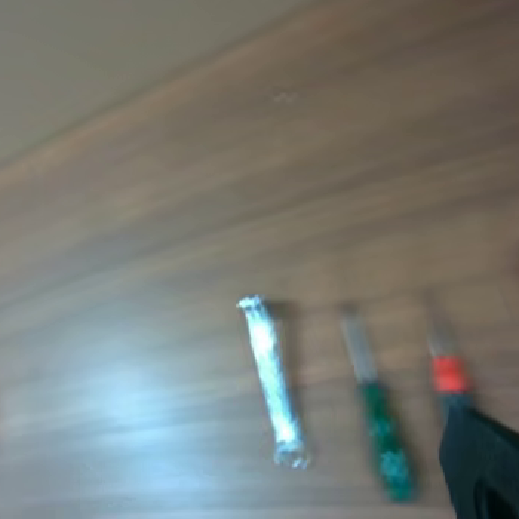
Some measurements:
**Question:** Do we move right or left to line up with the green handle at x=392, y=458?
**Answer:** Easy: right.

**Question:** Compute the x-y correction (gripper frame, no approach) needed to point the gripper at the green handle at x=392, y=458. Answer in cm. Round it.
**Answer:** Move 11 cm right and 17 cm down.

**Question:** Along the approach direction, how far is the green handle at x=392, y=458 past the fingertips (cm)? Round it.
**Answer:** Looks like 15 cm.

